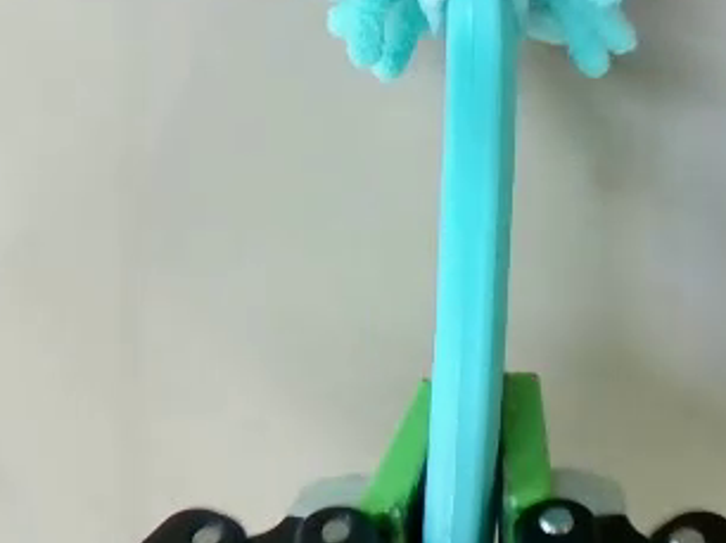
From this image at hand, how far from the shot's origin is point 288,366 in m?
0.284

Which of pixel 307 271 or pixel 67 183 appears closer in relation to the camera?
pixel 307 271

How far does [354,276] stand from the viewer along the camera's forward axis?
269mm

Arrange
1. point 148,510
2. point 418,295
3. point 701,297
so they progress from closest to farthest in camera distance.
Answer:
point 701,297 → point 418,295 → point 148,510

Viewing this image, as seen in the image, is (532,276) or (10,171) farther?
(10,171)

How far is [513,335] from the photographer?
0.804 ft

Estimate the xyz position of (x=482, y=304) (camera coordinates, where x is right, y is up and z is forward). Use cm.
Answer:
(1.7, -0.5, 12.0)

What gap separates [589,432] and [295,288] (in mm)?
104

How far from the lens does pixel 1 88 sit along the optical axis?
1.136ft

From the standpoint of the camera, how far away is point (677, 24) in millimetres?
214

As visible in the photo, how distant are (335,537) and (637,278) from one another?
14.9 cm

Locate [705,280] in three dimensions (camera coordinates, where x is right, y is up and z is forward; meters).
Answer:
(0.090, -0.004, 0.217)

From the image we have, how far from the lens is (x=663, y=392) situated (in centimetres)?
22.5

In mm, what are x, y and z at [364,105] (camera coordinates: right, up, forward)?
(0, 51, 262)

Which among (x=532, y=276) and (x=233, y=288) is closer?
(x=532, y=276)

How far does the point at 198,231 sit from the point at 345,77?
77mm

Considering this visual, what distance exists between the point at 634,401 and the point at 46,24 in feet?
0.872

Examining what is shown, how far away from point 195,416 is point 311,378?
5.4 cm

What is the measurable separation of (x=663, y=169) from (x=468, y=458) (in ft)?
0.438

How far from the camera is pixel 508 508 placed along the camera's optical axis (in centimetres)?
11.2

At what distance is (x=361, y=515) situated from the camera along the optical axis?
0.106 metres

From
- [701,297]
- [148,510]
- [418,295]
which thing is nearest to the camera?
[701,297]

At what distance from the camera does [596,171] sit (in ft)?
0.753
